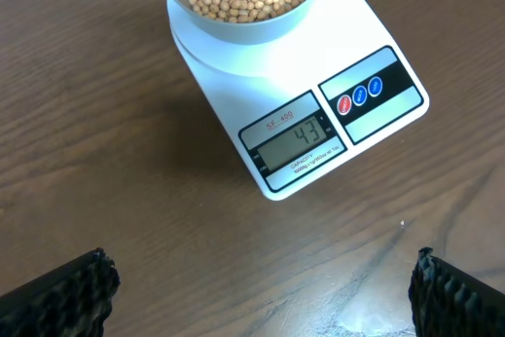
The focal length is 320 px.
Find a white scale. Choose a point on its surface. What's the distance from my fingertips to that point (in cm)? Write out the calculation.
Where the fingertips would meet: pixel (261, 274), depth ≈ 9.5 cm
White scale: pixel (242, 93), depth ≈ 24.6 cm
Ahead = object depth - fingertip depth = 24.6 - 9.5 = 15.1 cm
Right of the fingertips ≈ -1.6 cm
Down from the fingertips ≈ -8.7 cm
Straight-line distance = √(ahead² + right² + down²) = √(15.1² + (-1.6)² + (-8.7)²) = 17.5 cm
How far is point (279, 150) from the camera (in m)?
0.243
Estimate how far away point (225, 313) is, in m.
0.242
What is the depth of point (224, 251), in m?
0.250
